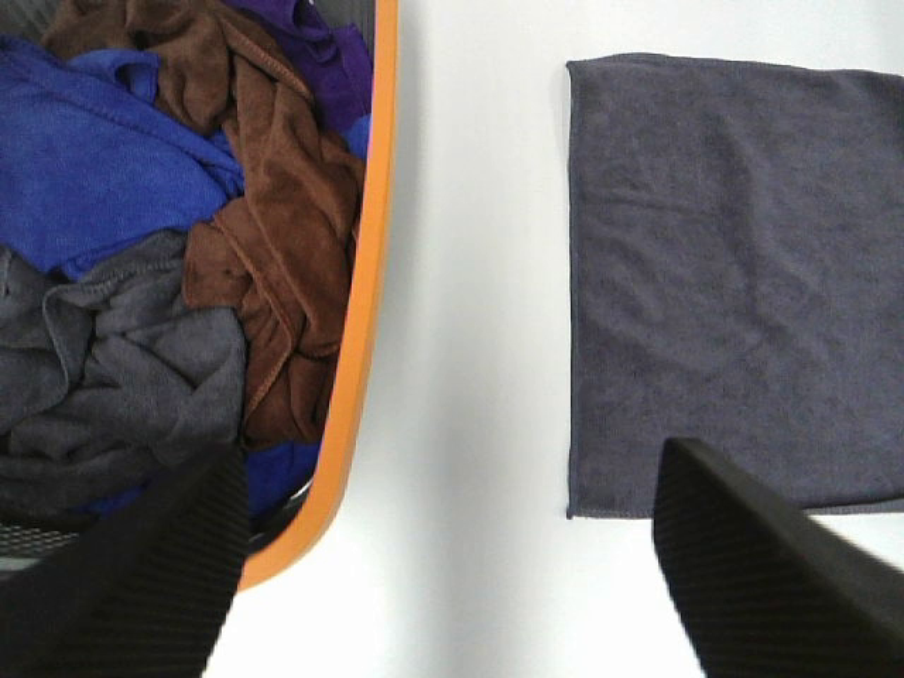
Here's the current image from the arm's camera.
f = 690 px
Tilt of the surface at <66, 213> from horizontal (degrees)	9°
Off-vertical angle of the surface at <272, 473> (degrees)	62°
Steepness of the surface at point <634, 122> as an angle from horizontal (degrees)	0°
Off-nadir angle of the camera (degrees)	13°
